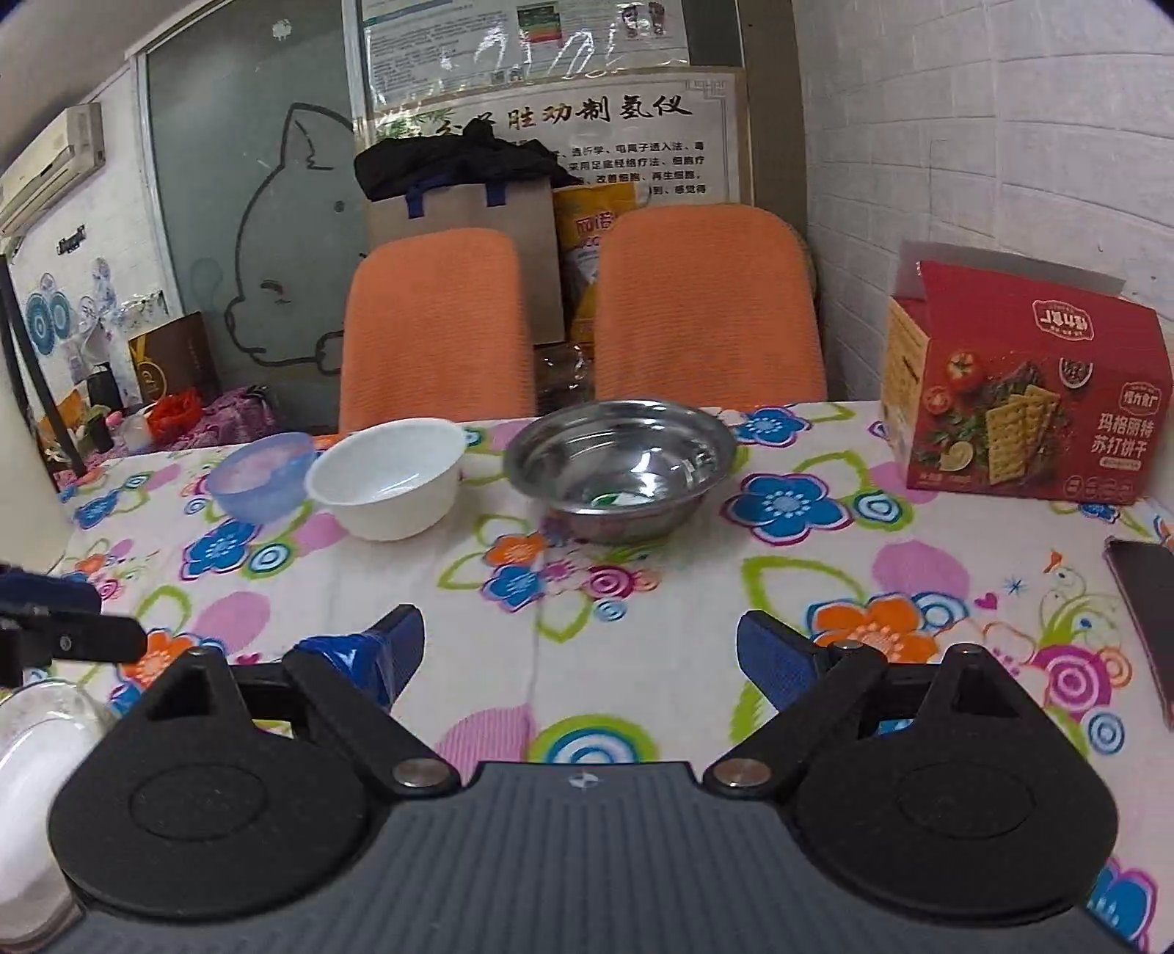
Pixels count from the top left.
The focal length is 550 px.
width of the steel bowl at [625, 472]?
131 mm

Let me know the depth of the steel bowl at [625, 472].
369 mm

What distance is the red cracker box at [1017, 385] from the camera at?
274 mm

